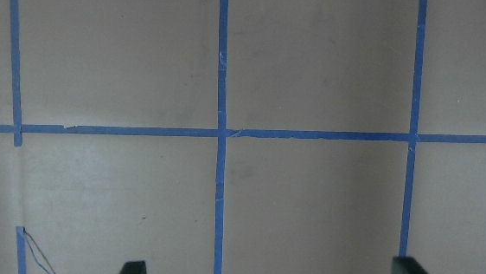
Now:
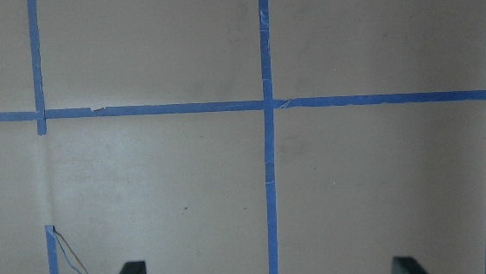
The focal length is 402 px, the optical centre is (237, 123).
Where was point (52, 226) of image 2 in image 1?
[22, 228]
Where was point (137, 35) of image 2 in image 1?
[109, 64]
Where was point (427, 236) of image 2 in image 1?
[349, 252]
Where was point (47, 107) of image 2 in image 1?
[23, 122]
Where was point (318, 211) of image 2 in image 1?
[259, 226]
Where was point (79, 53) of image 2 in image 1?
[55, 76]
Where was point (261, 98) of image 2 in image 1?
[216, 127]
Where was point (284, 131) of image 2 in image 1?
[234, 156]
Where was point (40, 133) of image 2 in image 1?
[16, 144]
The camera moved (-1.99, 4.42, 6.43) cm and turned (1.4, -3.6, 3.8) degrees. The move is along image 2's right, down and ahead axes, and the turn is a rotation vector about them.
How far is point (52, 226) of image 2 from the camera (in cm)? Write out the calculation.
In image 1: (22, 228)
Lens distortion: small
Without the rotation = (22, 228) rotated by (-1.4, 3.6, -3.8) degrees = (60, 248)
Disparity in y = 248 - 226 = 22 px
Pixels from centre = 248 - 123 = 125 px
Depth = (focal length * move down - pixels from centre * move ahead) / disparity = (402 * 4.42 - 125 * 6.43) / 22 = (1776.84 - 803.75) / 22 = 973.09 / 22 = 44.2 cm
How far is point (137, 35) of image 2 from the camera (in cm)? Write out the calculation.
In image 1: (109, 64)
Lens distortion: small
Without the rotation = (109, 64) rotated by (-1.4, 3.6, -3.8) degrees = (133, 83)
Disparity in y = 83 - 35 = 48 px
Pixels from centre = 83 - 123 = -40 px
Depth = (focal length * move down - pixels from centre * move ahead) / disparity = (402 * 4.42 - (-40) * 6.43) / 48 = (1776.84 - (-257.2)) / 48 = 2034.04 / 48 = 42.4 cm
